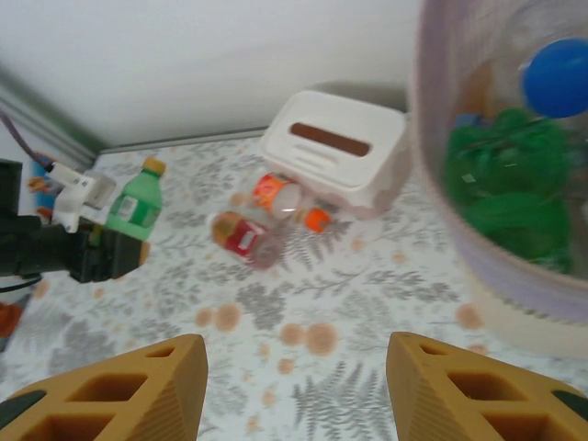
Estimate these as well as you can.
Were the wrist camera rolled upside down about its lens axis, would the orange cap located at (317, 220) show up to the right or left of the green bottle located at (135, 210)?
Answer: left
Which direction, right or left, would the orange cap located at (317, 220) need to go to end up on the other side of the green bottle located at (135, 210) as seen by the camera?
Answer: left
